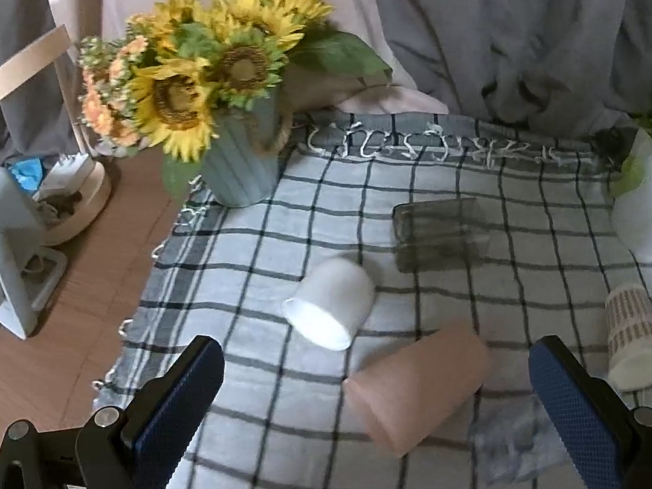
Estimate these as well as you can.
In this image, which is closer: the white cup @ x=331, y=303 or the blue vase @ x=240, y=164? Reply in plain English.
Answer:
The white cup.
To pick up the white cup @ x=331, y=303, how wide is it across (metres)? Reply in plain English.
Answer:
It's about 0.064 m across.
